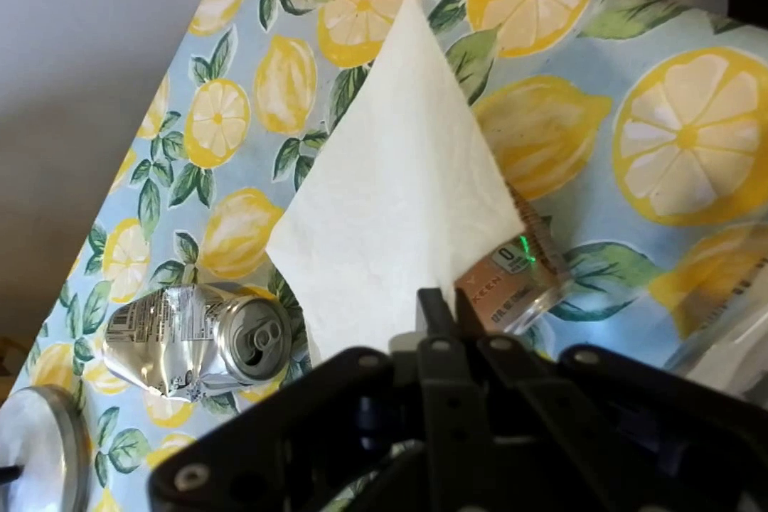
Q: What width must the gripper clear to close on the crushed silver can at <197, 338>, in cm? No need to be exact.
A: About 8 cm
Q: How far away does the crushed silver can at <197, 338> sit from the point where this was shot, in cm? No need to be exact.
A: About 35 cm
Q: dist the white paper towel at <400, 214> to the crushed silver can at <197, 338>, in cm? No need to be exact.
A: About 22 cm
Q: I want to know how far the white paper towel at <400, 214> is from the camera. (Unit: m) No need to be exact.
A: About 0.18 m
